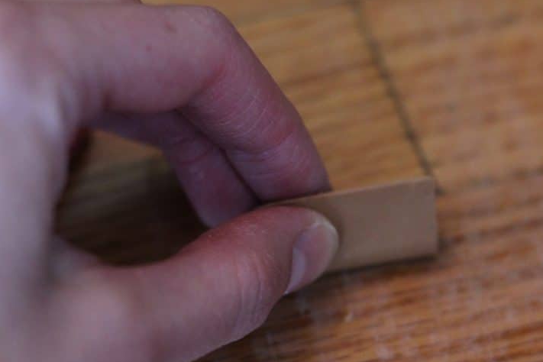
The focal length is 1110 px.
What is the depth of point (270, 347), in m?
0.238
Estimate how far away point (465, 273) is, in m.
0.248
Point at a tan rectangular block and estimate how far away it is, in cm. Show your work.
Location: (380, 222)
Opposite edges: (279, 203), (434, 219)
Span in pixels = √((434 - 279)² + (219 - 203)²) = 156 px
Actual span ≈ 3.4 cm
Depth = focal length · actual span / span in pixels = 1110 · 3.4 / 156 = 24.2 cm
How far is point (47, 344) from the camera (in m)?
0.181
